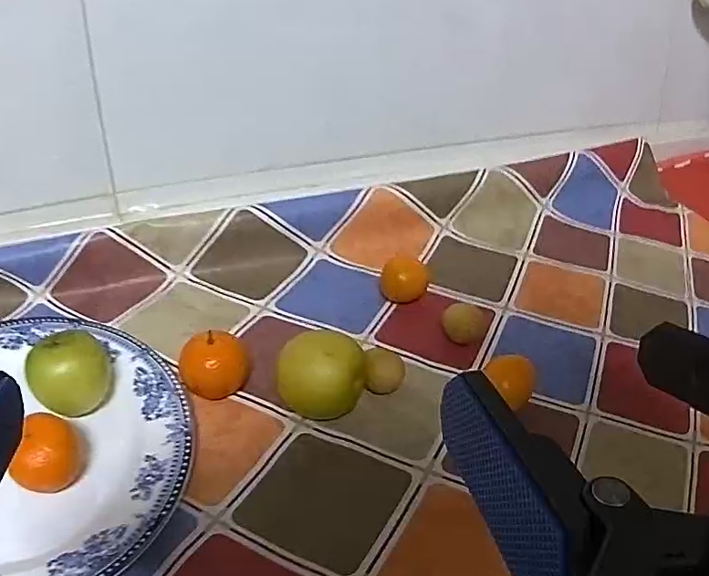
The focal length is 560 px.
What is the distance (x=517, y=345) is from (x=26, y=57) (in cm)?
38.9

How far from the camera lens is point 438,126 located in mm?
469

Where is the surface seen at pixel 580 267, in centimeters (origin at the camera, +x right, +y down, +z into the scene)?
(19.1, -1.3, 44.4)

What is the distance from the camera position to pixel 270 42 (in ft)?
1.230

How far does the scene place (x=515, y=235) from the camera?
479 millimetres

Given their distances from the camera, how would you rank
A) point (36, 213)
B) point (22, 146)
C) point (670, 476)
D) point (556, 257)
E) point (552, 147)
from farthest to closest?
point (552, 147)
point (556, 257)
point (36, 213)
point (22, 146)
point (670, 476)

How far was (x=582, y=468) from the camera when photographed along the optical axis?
0.938 feet

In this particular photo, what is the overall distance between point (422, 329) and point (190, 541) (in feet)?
0.674

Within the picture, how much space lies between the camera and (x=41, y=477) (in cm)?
23.5

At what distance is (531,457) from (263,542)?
7.70 inches

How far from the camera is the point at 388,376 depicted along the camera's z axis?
1.056 feet

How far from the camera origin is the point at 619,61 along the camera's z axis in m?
0.508

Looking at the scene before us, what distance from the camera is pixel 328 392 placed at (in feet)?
0.952

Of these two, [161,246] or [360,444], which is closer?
[360,444]

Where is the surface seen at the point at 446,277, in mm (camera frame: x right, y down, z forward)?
(71, -7, 429)

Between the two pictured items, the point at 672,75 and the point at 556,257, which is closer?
the point at 556,257

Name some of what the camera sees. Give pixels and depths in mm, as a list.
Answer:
- orange [47, 452]: 238 mm
- plate [139, 479]: 258 mm

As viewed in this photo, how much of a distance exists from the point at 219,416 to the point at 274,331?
8.0cm
